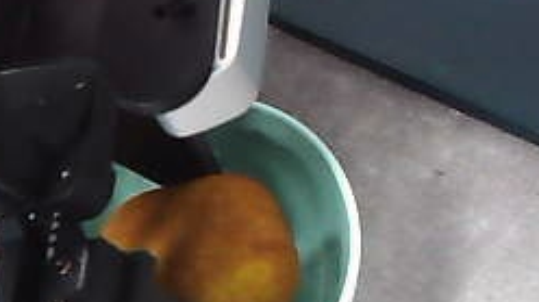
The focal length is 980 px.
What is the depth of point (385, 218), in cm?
36.2
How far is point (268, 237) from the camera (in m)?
0.30
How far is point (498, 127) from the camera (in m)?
0.36
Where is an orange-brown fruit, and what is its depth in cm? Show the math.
Location: (218, 233)
Edges: (156, 189), (293, 300)
Apparent size = √((293 - 156)² + (300 - 189)²) = 176 px
Real size ≈ 5.7 cm
Depth = focal length × real size / apparent size = 980 × 5.7 / 176 = 31.7 cm
